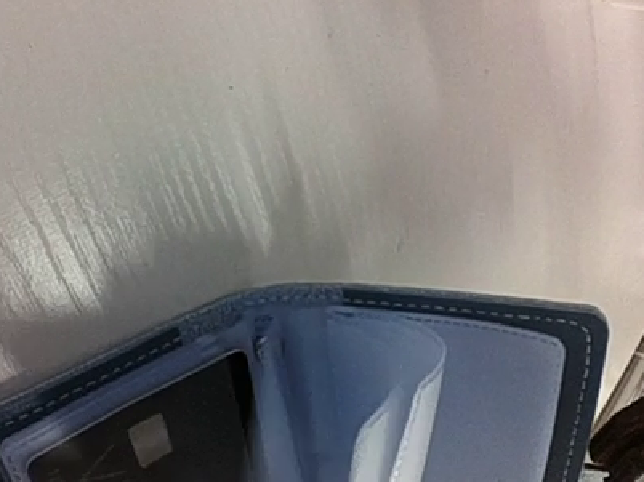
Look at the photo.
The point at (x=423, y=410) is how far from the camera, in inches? 4.1
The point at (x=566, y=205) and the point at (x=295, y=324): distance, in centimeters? 19.2
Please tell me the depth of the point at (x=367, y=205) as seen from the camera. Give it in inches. 6.0
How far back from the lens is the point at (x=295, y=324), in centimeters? 12.0
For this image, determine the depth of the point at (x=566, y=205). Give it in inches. 10.1
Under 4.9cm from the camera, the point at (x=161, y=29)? no
